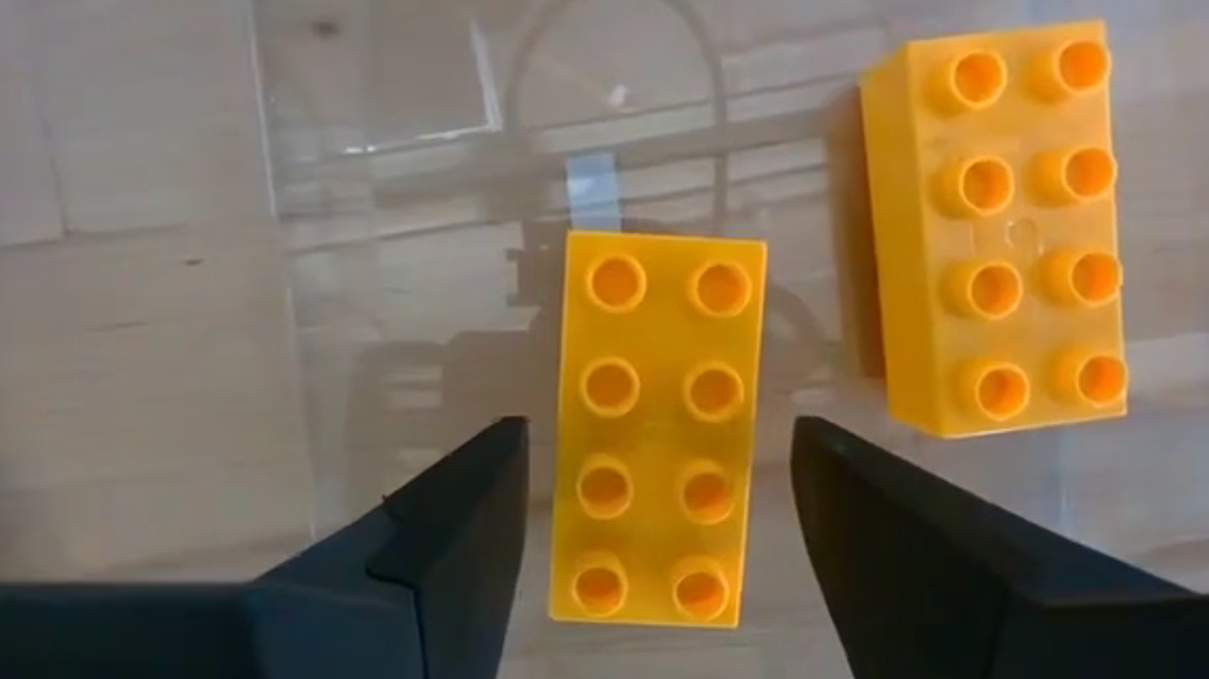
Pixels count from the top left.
What's the minimum gripper opening that fits around the yellow block at (x=654, y=425) (cm)? 3.2 cm.
Check the length of the yellow block at (x=654, y=425). In cm, please. 6.3 cm.
